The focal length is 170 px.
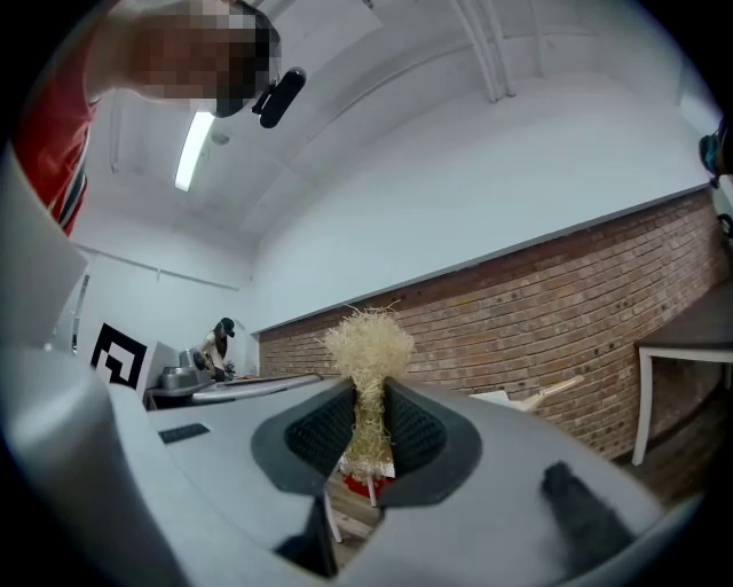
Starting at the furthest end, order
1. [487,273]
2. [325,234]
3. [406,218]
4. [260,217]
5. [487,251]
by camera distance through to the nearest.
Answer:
[260,217], [325,234], [406,218], [487,273], [487,251]

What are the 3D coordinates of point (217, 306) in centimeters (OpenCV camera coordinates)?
(-230.8, 20.5, 214.2)

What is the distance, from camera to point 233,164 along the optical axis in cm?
159.8

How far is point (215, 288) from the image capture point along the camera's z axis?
86.51 inches

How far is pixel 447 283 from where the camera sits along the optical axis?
104.1 cm

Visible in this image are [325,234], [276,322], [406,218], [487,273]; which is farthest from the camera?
[276,322]

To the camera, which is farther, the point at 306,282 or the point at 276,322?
the point at 276,322

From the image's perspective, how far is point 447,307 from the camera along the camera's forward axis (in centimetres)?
101.2

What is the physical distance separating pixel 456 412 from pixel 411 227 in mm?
1205

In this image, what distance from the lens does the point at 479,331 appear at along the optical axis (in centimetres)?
87.1

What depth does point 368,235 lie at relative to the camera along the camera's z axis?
1.34 m

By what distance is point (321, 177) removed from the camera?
203.8 cm

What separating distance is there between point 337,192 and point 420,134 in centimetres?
104.9

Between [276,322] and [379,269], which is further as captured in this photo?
[276,322]

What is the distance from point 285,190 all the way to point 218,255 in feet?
5.18

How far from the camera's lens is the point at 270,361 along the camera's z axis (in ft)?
6.89

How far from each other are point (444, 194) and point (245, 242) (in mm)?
3352

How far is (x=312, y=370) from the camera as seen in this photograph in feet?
5.21

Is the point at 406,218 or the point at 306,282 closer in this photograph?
the point at 406,218

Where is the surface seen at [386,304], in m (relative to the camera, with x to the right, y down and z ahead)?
(0.134, 0.083, 1.271)

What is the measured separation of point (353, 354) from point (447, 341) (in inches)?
39.99

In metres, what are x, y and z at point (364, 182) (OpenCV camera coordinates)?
(-0.036, -1.079, 1.525)

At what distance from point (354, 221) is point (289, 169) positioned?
139.0cm
